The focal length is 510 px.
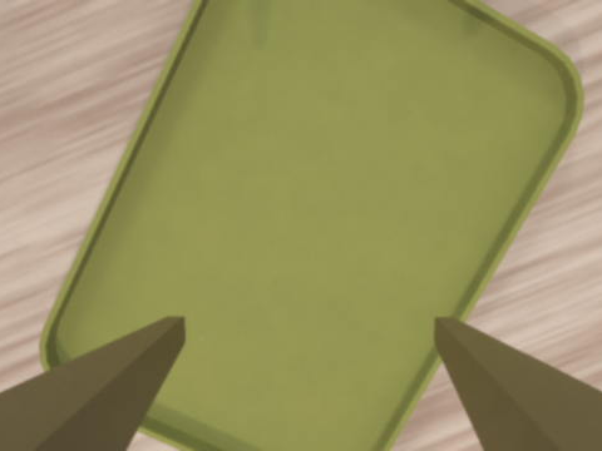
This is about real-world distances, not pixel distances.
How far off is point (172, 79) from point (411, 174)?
0.114m

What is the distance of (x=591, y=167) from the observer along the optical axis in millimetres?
232

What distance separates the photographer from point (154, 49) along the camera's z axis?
222 mm

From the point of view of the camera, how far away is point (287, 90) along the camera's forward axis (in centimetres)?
22.2

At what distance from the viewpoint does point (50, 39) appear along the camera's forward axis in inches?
8.72

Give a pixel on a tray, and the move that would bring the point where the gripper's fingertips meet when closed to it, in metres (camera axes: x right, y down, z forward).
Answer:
(316,211), offset (0.005, -0.037, 0.080)

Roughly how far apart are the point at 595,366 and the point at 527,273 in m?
0.061

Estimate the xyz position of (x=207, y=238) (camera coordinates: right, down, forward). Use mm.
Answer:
(-43, 6, 233)

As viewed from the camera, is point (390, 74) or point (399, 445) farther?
point (399, 445)

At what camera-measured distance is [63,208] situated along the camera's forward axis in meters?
0.234

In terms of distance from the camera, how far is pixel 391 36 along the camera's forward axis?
0.219m

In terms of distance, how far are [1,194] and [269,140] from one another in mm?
123

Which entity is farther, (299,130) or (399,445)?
(399,445)

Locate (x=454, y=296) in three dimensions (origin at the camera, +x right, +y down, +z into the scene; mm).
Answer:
(73, 34, 239)

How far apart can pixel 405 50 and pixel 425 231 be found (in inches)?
3.19

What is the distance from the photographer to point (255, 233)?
0.764 ft

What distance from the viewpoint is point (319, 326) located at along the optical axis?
0.789ft
